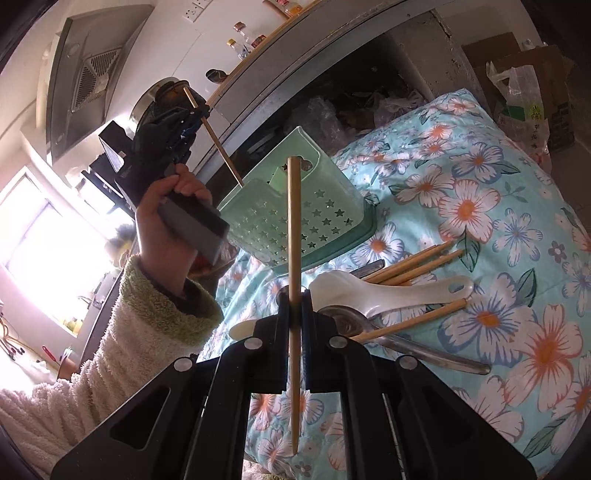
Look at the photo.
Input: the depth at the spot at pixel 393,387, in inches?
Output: 2.4 in.
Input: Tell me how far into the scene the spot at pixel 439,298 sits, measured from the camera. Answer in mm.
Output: 149 mm.
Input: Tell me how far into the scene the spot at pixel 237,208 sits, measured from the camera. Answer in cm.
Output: 25.7 cm.
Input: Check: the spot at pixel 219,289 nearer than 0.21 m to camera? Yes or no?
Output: No.
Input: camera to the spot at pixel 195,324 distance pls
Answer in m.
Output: 0.224 m.
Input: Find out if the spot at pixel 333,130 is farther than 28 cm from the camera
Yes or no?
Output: Yes.
